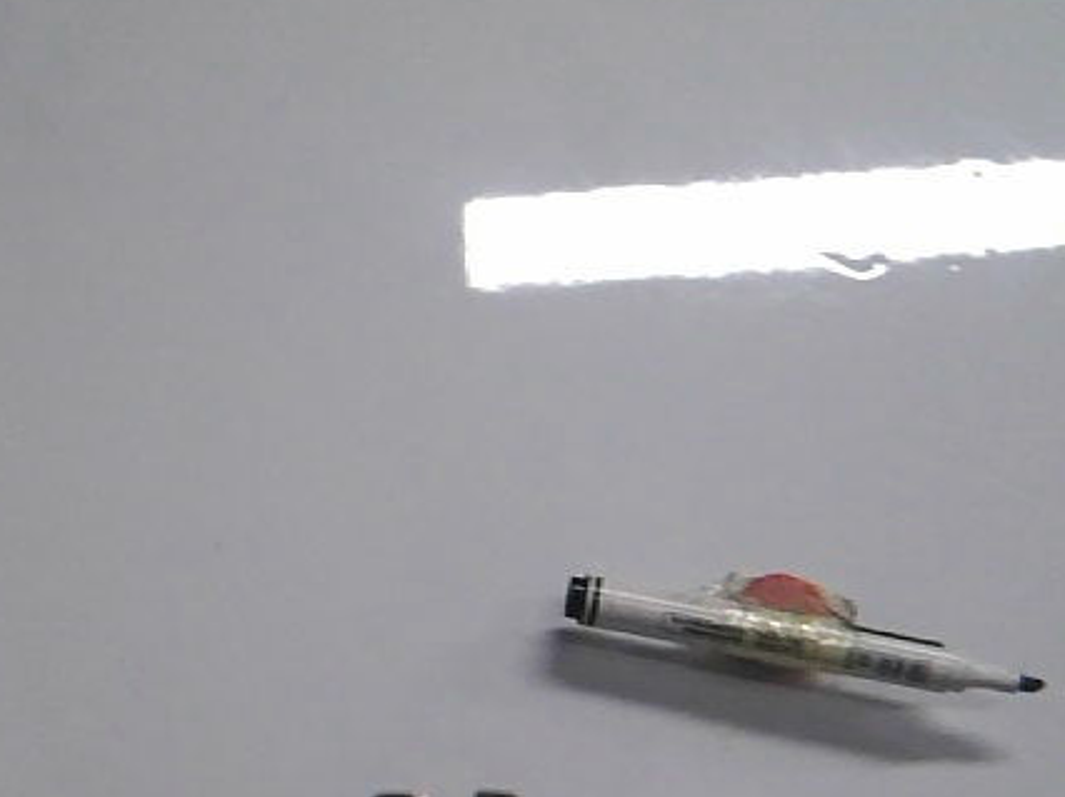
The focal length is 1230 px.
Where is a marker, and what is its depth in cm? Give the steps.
Location: (758, 633)
Opposite edges: (569, 595), (1037, 689)
Apparent size = √((1037 − 569)² + (689 − 595)²) = 477 px
True size ≈ 13.5 cm
Depth = focal length × true size / apparent size = 1230 × 13.5 / 477 = 34.8 cm
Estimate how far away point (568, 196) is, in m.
0.436
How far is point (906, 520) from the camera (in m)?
0.392
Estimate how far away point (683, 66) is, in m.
0.462
